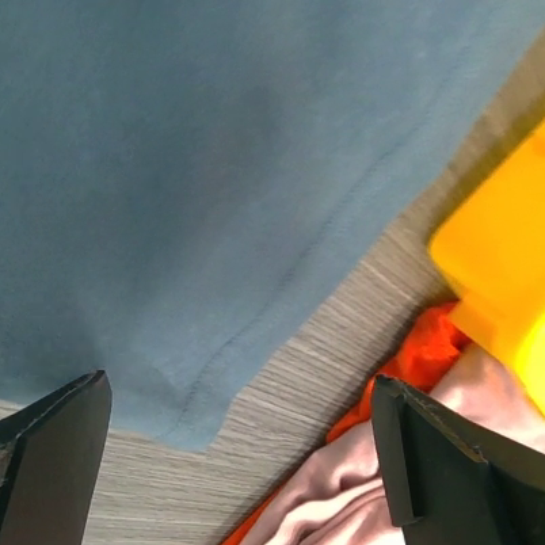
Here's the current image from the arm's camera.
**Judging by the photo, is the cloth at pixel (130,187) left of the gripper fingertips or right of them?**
Left

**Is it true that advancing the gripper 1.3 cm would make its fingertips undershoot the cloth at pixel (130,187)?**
Yes

